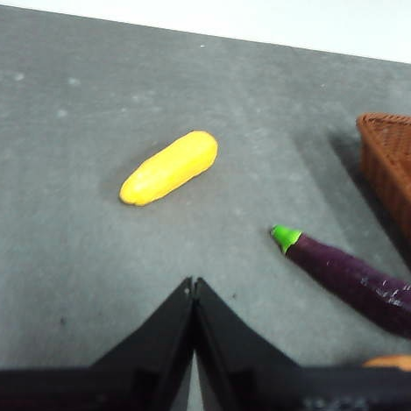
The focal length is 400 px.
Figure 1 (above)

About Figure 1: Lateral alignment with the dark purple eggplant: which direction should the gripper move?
Right
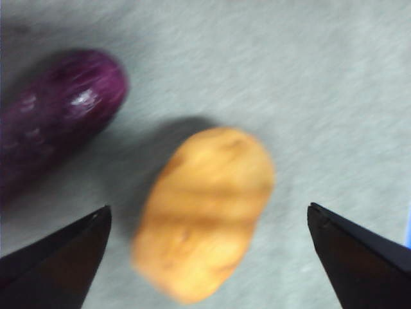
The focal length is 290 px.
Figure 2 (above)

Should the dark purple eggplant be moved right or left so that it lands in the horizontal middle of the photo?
Right
